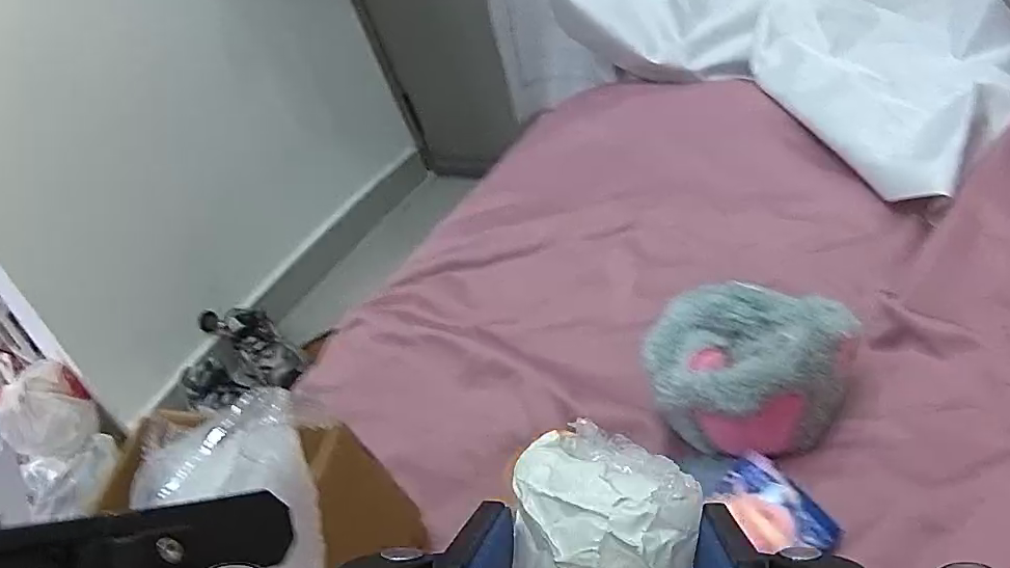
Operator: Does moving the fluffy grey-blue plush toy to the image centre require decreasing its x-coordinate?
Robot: yes
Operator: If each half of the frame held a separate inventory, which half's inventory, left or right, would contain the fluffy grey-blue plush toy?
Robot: right
